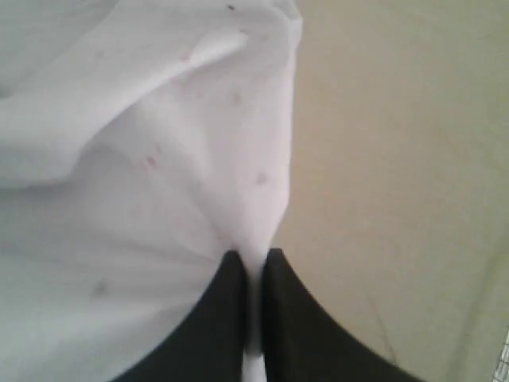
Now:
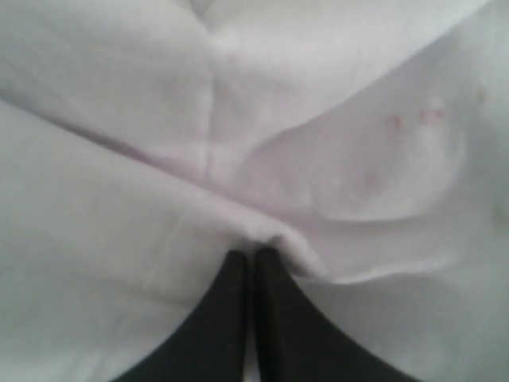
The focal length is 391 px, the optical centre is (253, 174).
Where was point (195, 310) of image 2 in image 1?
on the gripper
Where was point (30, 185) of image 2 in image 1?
out of view
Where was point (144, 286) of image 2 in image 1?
out of view
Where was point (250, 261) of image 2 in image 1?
on the gripper
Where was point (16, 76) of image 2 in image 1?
out of view
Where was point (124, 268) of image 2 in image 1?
out of view
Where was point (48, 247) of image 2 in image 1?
out of view
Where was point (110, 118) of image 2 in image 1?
out of view
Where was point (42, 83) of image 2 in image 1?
out of view
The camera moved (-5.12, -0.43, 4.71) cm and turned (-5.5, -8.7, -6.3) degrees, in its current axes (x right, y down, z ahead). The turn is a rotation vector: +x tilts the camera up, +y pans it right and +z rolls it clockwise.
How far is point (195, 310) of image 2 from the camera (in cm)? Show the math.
In image 1: it moves with the camera, so can't triangulate
Depth ~ 8.3 cm
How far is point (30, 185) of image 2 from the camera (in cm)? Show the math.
In image 1: out of view, so can't triangulate
Depth ~ 11.3 cm
